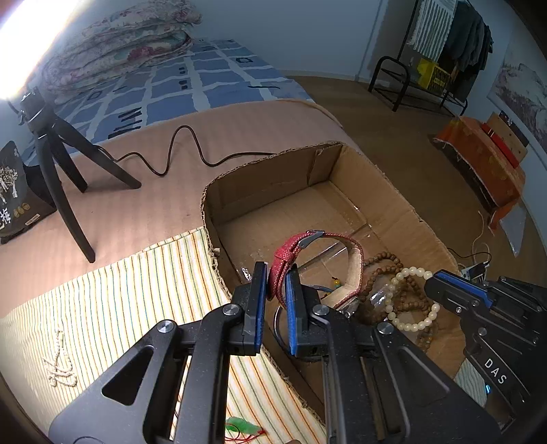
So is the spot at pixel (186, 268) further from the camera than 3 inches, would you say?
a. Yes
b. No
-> a.
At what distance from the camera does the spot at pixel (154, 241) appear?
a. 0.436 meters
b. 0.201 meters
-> b.
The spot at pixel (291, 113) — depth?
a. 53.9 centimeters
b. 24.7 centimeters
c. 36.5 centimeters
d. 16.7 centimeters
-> c.
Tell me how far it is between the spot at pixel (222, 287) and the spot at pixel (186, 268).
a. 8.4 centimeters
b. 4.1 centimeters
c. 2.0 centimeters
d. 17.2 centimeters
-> a.
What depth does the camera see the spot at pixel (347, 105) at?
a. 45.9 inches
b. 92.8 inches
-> a.
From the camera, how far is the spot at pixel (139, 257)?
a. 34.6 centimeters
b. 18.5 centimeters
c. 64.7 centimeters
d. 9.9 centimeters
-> b.
